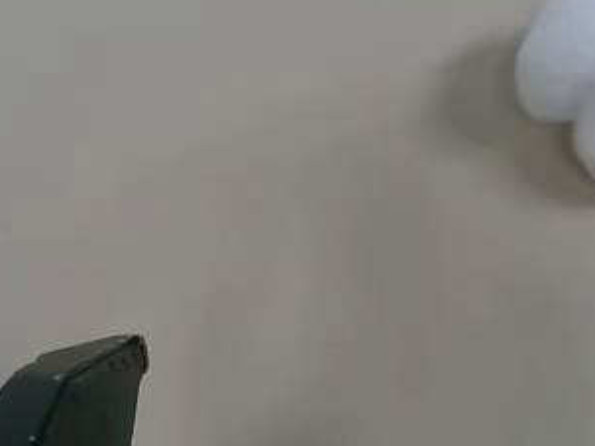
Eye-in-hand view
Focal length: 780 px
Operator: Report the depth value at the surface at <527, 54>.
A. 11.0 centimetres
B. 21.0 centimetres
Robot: B
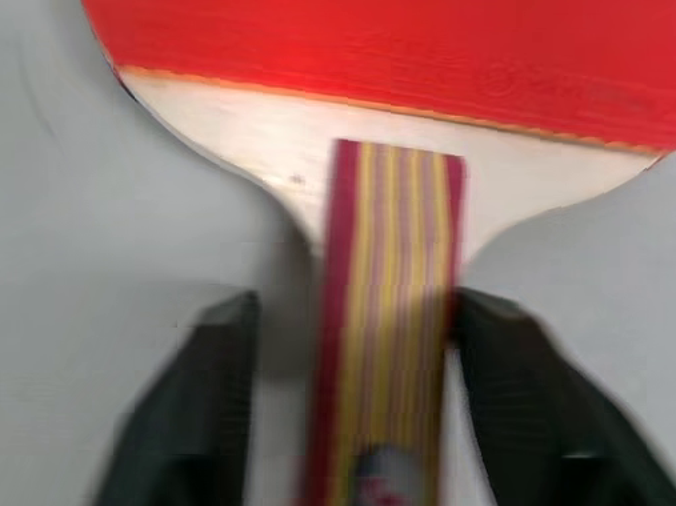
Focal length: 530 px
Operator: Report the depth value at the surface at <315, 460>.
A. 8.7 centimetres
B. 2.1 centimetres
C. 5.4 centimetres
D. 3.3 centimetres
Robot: A
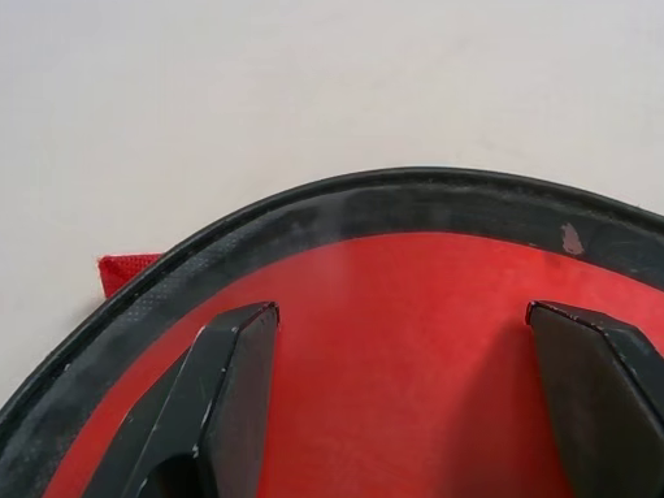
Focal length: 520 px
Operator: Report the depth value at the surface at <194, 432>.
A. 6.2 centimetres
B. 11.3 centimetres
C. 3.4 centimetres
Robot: A
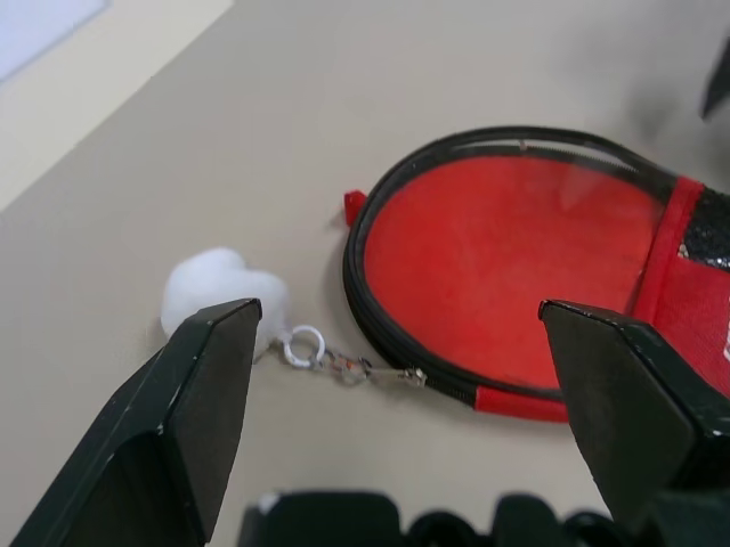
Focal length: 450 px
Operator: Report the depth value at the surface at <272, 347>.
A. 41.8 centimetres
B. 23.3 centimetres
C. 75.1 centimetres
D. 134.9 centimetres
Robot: B
